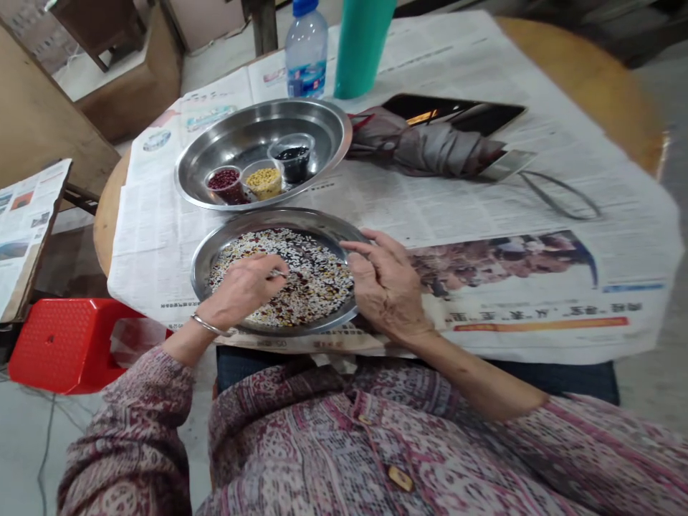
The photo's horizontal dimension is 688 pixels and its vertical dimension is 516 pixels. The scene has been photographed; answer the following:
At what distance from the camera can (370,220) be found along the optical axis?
0.41 metres

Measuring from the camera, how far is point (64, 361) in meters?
0.29

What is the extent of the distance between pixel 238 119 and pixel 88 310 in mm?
645

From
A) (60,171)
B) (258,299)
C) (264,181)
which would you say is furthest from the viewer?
(60,171)

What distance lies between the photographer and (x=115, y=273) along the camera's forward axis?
1.085 ft

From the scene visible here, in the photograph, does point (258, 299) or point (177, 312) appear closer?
point (258, 299)

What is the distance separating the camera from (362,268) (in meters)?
0.31

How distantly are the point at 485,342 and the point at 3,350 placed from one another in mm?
1291

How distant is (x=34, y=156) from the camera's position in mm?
626

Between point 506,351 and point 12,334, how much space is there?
128.9cm

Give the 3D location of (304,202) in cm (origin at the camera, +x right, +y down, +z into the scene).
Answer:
(-5.3, -12.1, 41.9)

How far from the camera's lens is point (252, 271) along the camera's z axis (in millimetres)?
261

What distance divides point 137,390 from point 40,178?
1242 mm

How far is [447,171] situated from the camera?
42.8cm

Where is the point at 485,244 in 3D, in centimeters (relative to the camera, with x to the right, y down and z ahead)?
(14.2, -1.9, 41.5)

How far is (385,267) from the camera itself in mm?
318

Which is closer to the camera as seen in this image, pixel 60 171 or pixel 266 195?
pixel 266 195

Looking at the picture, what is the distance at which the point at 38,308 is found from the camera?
0.33 m

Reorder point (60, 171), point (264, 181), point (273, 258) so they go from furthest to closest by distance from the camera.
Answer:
point (60, 171)
point (264, 181)
point (273, 258)

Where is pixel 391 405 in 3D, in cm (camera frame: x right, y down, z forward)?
(4.4, 20.4, 30.6)

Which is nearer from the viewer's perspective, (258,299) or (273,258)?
(258,299)

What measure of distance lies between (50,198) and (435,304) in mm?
1139

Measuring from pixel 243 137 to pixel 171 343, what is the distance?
45.3cm
